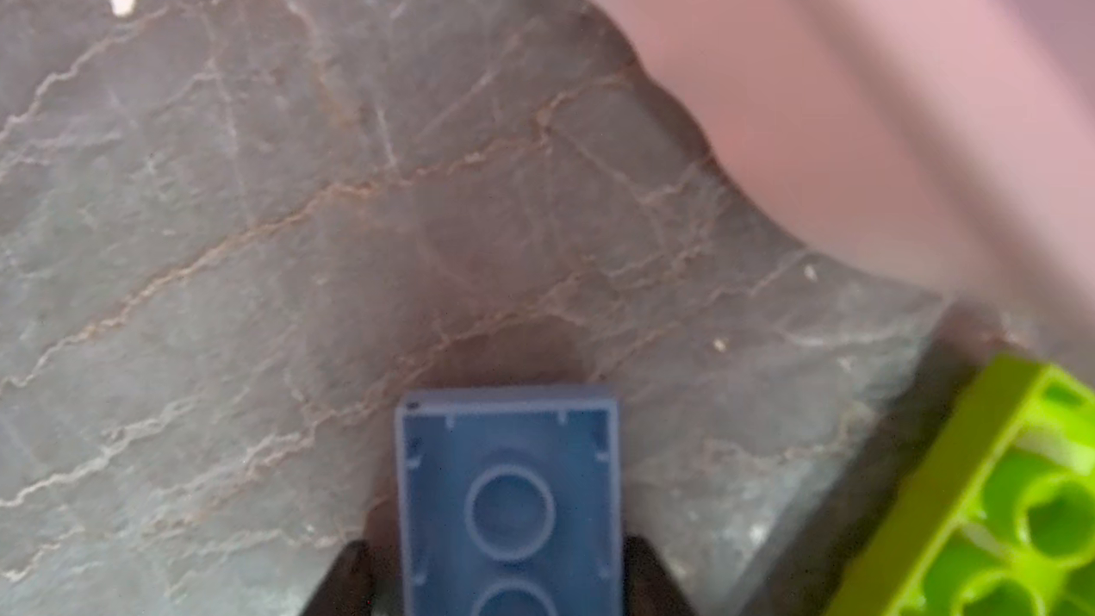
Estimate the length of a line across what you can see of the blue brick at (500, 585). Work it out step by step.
Real size ≈ 3.1 cm
Opposite edges: (404, 588), (621, 582)
Size in pixels = √((621 − 404)² + (588 − 582)²) = 217 px
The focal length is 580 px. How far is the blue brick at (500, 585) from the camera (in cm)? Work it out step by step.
Depth = focal length × real size ÷ size in pixels = 580 × 3.1 ÷ 217 = 8.3 cm
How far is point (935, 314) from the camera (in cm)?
9.4
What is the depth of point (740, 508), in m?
0.096
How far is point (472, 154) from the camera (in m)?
0.095
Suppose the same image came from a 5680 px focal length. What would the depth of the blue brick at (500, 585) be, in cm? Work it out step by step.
Depth = focal length × real size ÷ size in pixels = 5680 × 3.1 ÷ 217 = 81.1 cm
